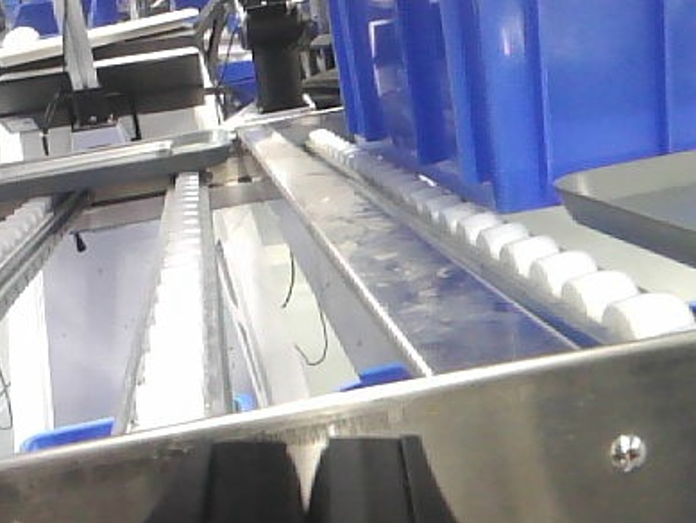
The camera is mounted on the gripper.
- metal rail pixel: (612, 459)
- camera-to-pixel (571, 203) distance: 417 mm
